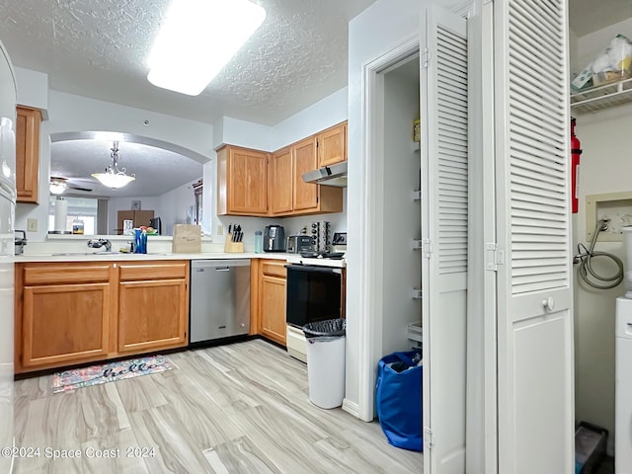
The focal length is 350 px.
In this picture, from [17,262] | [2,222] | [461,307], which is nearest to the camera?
[2,222]

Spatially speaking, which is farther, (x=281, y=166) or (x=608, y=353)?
(x=281, y=166)

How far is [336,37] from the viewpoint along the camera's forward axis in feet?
7.78

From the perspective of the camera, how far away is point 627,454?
1.35m

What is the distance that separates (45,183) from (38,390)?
69.5 inches

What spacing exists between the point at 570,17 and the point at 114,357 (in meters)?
3.80

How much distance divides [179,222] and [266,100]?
5.07 m

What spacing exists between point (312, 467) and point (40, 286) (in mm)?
2336

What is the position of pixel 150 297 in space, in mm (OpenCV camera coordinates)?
(-1420, 522, 3035)

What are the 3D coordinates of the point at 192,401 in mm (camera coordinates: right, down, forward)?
(-762, 1011, 2174)

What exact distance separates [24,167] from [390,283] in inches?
117

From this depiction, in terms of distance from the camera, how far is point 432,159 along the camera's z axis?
1366 millimetres

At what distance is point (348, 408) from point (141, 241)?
2.46 metres

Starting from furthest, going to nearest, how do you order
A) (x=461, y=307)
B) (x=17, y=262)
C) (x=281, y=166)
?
(x=281, y=166) → (x=17, y=262) → (x=461, y=307)

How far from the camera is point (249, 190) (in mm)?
3979

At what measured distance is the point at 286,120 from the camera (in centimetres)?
392

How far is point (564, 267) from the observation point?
4.63 ft

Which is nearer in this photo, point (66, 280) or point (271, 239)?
point (66, 280)

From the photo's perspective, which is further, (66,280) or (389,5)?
(66,280)

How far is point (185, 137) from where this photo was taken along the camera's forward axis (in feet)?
12.7

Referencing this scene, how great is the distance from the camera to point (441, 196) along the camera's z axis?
141cm

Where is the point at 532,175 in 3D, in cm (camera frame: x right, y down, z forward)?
(80, -23, 130)

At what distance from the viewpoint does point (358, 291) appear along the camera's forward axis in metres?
2.02
